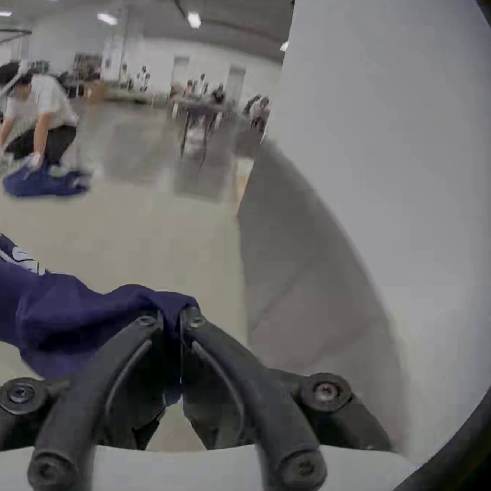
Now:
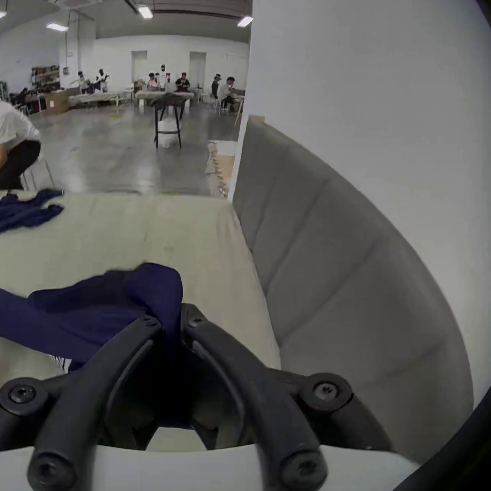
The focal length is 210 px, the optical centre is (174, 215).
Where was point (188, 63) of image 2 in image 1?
[227, 77]
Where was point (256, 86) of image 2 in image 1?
[279, 114]
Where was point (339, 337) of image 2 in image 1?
[293, 326]
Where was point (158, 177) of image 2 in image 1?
[177, 181]
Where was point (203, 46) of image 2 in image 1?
[244, 63]
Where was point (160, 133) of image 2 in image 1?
[187, 140]
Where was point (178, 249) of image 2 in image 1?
[182, 242]
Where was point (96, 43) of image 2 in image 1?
[142, 41]
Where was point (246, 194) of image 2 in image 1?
[249, 208]
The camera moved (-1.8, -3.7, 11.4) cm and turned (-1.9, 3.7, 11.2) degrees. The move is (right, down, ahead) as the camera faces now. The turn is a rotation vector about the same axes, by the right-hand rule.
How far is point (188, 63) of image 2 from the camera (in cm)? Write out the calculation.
In image 1: (227, 77)
Lens distortion: too large to triangulate
Depth ≈ 575.4 cm
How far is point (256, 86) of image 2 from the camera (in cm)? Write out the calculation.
In image 1: (279, 114)
Lens distortion: too large to triangulate
Depth ≈ 82.3 cm
